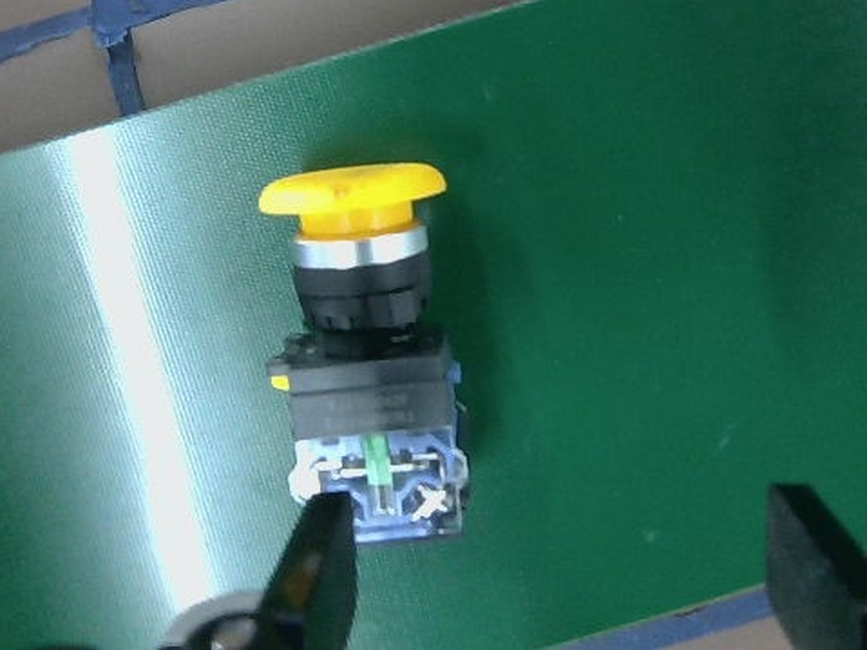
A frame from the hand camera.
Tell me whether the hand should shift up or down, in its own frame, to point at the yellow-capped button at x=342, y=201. up
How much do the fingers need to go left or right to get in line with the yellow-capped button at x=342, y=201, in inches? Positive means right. -1.7
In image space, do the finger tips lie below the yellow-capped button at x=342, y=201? yes
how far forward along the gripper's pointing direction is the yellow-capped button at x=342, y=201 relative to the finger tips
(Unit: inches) 0.9
